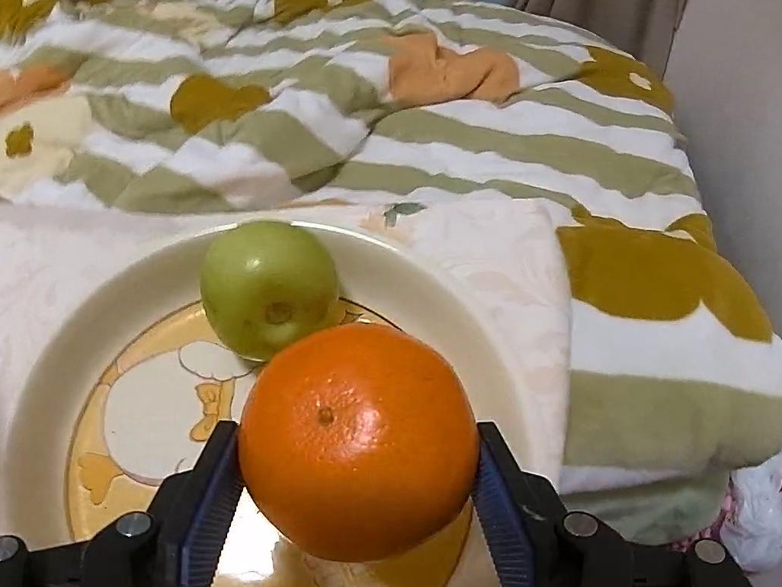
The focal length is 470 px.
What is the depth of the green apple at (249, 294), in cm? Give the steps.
Actual size ≈ 5.1 cm
Endpoints: (206, 318), (328, 251)
Size in pixels = √((328 - 206)² + (318 - 251)²) = 139 px
Depth = focal length × actual size / size in pixels = 470 × 5.1 / 139 = 17.2 cm
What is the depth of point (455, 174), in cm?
53.9
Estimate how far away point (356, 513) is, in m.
0.091
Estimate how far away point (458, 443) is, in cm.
9.7
